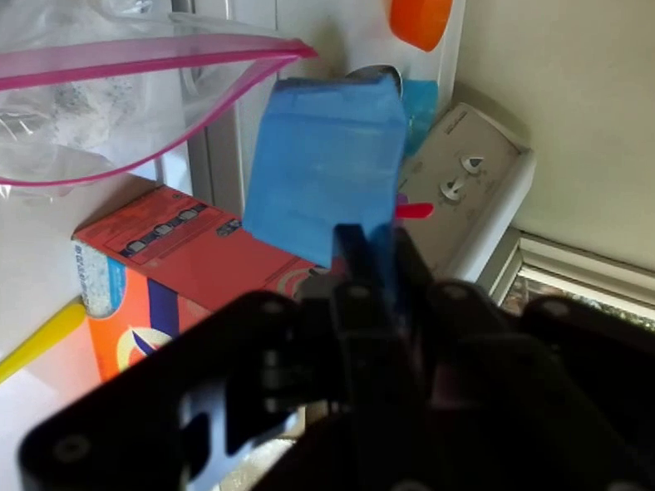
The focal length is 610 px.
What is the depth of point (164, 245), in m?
0.454
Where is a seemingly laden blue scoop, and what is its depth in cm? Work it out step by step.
Position in the image: (331, 159)
Edges: (311, 262), (343, 77)
Size in the image = √((343 − 311)² + (262 − 77)²) = 188 px
Physical size ≈ 5.7 cm
Depth = focal length × physical size / size in the image = 610 × 5.7 / 188 = 18.5 cm
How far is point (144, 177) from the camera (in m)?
0.510
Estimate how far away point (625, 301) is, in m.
1.180
